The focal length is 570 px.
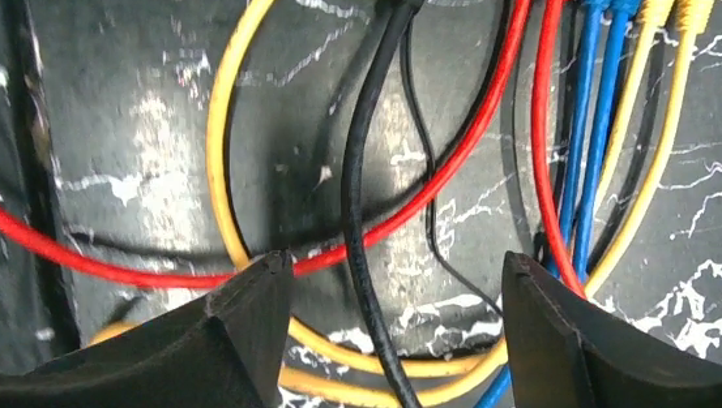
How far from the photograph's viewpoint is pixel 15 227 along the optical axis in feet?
0.666

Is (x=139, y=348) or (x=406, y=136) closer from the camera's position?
(x=139, y=348)

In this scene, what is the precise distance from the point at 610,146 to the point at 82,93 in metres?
0.210

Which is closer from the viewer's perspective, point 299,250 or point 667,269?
point 299,250

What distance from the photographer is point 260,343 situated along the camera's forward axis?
120mm

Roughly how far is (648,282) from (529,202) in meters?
0.075

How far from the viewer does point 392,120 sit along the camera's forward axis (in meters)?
0.228

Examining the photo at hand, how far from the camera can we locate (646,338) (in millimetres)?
82

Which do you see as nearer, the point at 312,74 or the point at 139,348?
the point at 139,348

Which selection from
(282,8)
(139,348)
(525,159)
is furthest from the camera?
(525,159)

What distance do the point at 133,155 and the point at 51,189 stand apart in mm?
32

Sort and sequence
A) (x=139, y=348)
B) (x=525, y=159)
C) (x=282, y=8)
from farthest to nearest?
1. (x=525, y=159)
2. (x=282, y=8)
3. (x=139, y=348)

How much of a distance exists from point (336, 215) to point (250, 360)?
4.81 inches

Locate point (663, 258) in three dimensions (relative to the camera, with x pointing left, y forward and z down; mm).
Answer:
(-144, 255, 26)

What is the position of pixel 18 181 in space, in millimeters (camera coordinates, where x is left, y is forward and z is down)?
(123, 219, -8)

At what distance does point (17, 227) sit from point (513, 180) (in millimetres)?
185

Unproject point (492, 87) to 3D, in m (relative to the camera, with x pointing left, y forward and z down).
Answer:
(-0.053, 0.222, -0.047)

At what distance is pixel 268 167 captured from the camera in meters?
0.226

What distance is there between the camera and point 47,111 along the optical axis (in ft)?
0.699

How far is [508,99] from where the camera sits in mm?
233

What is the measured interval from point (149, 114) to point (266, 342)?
126 mm

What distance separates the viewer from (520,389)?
4.70 inches

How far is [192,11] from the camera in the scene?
0.213m
